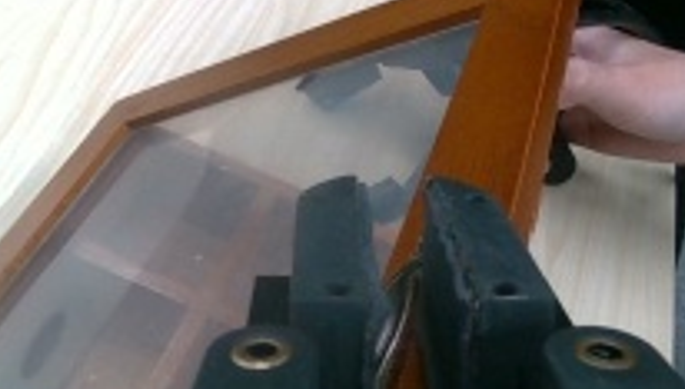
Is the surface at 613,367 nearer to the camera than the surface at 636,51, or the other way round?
Looks like the surface at 613,367.
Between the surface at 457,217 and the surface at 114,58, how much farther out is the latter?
Estimated 29.6 centimeters.
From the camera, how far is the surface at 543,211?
That's 41.1 centimeters.
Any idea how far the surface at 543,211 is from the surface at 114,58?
Around 25.3 centimeters, point to point.
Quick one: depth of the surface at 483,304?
7.7 centimeters, roughly.
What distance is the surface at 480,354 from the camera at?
Estimated at 7.8 centimeters.
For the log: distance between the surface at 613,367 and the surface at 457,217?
About 3.1 centimeters.
